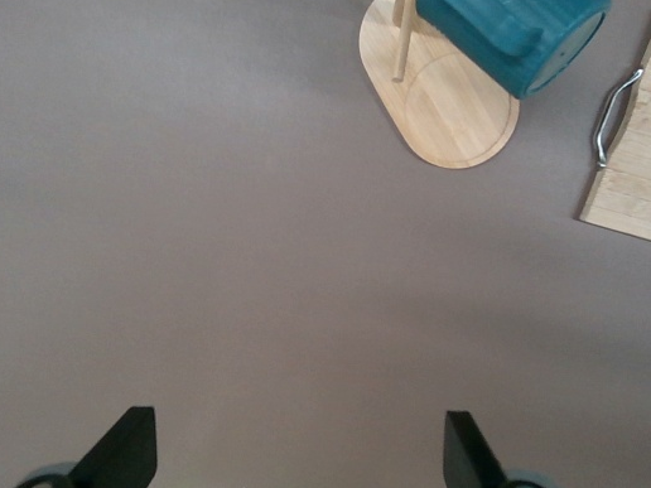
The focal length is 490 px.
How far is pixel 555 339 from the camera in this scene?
614mm

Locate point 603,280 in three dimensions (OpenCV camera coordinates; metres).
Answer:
(0.343, 0.045, 0.594)

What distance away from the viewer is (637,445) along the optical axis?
63.6 centimetres

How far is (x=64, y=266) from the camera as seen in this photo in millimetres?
641

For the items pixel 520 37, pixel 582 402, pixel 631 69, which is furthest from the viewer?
pixel 582 402

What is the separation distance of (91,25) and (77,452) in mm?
577

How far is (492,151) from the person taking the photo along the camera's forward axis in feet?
1.85

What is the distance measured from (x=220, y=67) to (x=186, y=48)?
45mm

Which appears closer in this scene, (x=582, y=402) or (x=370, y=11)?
(x=370, y=11)

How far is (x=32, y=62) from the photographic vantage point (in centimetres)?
58.9

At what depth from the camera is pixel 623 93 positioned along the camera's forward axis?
0.55 meters

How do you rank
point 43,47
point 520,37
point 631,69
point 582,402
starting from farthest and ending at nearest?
1. point 582,402
2. point 43,47
3. point 631,69
4. point 520,37

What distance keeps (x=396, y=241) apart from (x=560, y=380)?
28.3cm

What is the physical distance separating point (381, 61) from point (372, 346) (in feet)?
1.14

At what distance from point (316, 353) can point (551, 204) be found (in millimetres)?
348

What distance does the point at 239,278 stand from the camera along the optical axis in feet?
2.06

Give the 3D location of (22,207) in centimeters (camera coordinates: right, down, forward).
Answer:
(-38.9, -4.7, 62.8)

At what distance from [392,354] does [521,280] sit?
18.7 cm

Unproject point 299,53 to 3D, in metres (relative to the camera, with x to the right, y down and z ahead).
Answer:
(-0.030, -0.219, 0.567)

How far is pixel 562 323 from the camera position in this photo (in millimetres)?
609

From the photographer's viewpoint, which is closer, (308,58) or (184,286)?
(308,58)

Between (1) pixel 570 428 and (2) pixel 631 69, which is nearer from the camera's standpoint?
(2) pixel 631 69

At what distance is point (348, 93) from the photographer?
572 mm
